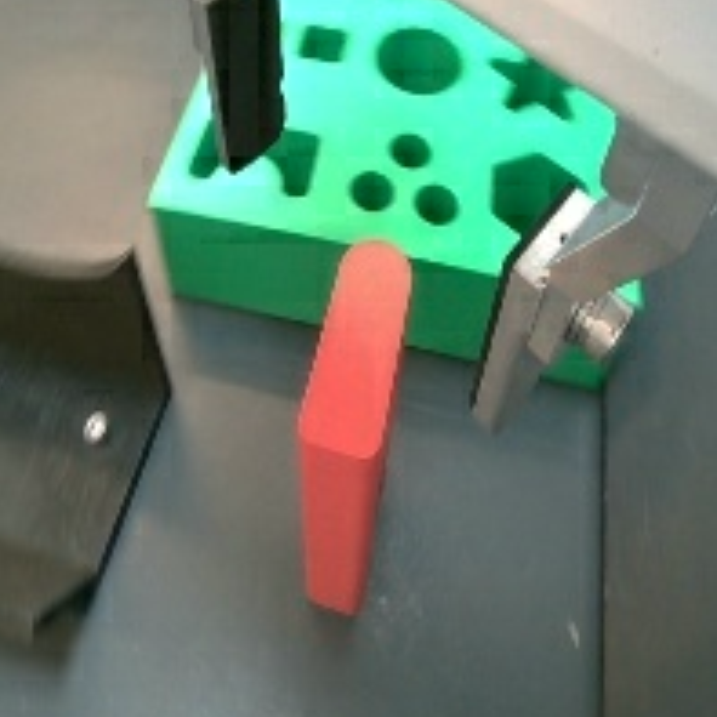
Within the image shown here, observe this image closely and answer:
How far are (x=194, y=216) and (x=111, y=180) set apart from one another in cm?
11.3

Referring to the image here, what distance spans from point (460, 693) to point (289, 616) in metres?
0.072

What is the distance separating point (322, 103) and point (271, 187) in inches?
2.23

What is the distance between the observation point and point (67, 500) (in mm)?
243

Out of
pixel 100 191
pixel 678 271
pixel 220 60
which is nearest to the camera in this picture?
pixel 220 60

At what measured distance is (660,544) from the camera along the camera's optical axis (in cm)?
22.9

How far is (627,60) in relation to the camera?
0.222 ft

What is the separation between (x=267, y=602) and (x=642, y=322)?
0.205 meters

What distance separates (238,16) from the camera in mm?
141

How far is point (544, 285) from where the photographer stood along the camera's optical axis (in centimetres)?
11.1

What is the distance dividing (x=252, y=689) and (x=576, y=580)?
0.141 meters

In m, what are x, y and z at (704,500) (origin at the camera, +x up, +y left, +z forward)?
(-0.041, -0.134, 0.225)

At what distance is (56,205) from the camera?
13.08 inches

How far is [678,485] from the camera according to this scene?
235mm

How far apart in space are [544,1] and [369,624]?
0.659 ft

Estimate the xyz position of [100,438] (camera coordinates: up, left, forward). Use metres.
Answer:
(-0.027, 0.117, 0.252)

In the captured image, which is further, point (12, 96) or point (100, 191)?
point (12, 96)

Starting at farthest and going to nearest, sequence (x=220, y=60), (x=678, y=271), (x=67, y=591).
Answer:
(x=678, y=271), (x=67, y=591), (x=220, y=60)

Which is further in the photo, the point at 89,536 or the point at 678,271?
the point at 678,271

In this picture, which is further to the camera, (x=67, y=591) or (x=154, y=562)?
(x=154, y=562)

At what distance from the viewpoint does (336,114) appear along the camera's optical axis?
302 millimetres

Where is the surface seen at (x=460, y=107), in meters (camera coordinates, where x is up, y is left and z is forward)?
(0.103, -0.055, 0.311)

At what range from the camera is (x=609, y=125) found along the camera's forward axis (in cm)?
31.0
